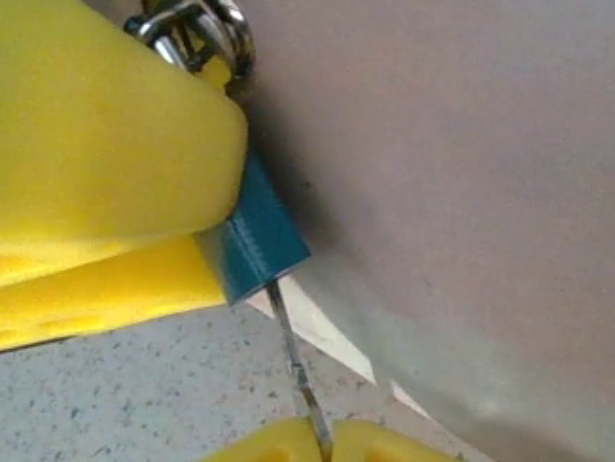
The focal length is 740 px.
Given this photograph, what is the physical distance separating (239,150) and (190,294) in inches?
1.09

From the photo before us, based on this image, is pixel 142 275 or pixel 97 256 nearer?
pixel 97 256

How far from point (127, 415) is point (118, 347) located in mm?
32

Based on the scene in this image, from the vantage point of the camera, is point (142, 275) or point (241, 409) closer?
point (142, 275)

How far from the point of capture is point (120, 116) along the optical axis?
0.081m

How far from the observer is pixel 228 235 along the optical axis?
0.096m

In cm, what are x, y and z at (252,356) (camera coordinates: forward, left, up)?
(25.0, 1.8, -4.1)

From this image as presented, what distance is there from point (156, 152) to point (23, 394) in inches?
10.00

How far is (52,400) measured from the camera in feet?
0.964

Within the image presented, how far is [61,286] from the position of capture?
0.103 m

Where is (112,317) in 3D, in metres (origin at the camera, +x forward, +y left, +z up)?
(0.113, 0.029, -0.013)

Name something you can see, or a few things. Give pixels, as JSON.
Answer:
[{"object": "key", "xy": [301, 377]}]

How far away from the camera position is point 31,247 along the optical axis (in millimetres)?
75

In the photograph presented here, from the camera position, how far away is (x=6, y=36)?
74 millimetres

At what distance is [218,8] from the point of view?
0.096 m

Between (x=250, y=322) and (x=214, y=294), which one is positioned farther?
(x=250, y=322)

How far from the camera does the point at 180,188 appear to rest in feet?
0.282
